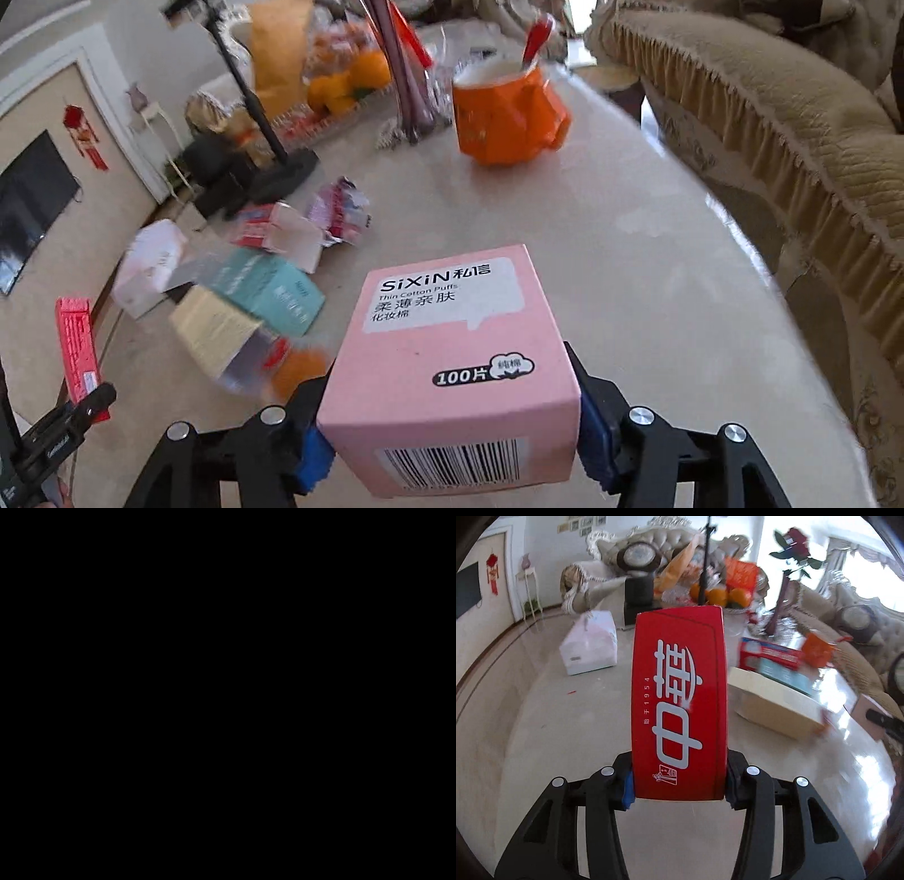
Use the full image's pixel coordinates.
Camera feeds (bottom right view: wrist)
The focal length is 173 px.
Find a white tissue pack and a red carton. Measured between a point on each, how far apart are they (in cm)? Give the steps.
White tissue pack: pixel (590, 642), depth ≈ 22.9 cm
Red carton: pixel (680, 700), depth ≈ 8.1 cm
Offset in the image plane ≈ 16.2 cm
Depth offset = 22.9 − 8.1 = 14.8 cm
Straight-line distance = √(offset in the image plane² + depth offset²) = √(16.2² + 14.8²) = 21.9 cm
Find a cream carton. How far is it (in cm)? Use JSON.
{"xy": [777, 706], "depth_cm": 16.3}
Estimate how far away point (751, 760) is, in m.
0.172
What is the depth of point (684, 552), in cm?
38.8
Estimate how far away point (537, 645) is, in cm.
140.9
